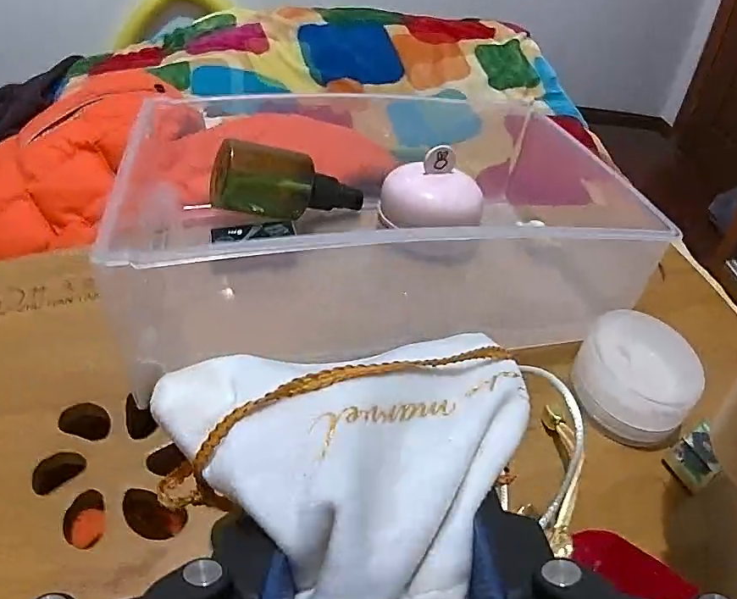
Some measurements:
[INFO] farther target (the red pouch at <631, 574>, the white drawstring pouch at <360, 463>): the red pouch
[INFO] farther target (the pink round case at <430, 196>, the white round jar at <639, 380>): the pink round case
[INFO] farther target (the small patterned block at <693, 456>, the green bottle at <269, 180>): the green bottle
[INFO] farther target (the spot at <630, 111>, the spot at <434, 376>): the spot at <630, 111>
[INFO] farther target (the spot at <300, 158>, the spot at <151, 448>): the spot at <300, 158>
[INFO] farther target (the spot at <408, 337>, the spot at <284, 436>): the spot at <408, 337>
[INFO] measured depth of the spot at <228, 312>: 187 millimeters
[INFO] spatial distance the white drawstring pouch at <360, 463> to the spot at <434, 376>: 29 millimeters
